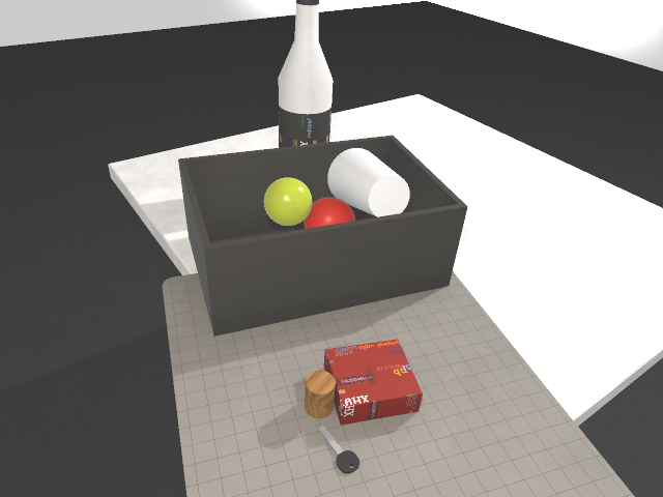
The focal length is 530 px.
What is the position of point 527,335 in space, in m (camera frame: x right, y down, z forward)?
(0.228, 0.102, 0.611)

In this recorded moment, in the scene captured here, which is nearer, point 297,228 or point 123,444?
point 297,228

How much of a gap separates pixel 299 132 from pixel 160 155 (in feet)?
1.037

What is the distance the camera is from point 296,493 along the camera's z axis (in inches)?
17.53

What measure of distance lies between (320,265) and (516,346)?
24.1 cm

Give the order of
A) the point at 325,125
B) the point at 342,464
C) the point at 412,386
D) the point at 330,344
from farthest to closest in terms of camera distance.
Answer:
the point at 325,125, the point at 330,344, the point at 412,386, the point at 342,464

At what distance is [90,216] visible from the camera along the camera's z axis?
222.4 centimetres

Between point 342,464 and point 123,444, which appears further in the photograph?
point 123,444

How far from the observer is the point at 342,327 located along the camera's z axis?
606mm

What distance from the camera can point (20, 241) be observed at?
2061mm

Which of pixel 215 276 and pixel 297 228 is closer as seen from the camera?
pixel 215 276

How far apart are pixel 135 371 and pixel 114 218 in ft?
2.860

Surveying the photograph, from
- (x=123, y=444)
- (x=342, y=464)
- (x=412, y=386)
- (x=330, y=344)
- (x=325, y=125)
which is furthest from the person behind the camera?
(x=123, y=444)

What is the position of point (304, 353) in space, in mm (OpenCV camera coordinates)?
(-30, 114, 572)

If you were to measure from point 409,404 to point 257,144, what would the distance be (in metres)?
0.623

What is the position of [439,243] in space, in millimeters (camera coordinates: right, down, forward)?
(129, -6, 625)

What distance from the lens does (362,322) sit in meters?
0.615

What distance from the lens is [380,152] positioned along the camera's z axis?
0.756 m

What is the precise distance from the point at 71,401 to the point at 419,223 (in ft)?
4.265

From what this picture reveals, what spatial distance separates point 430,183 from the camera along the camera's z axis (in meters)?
0.662

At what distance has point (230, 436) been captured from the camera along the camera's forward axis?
1.593 feet

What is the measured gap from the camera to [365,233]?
1.885 feet

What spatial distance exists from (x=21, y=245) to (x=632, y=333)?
2.109m
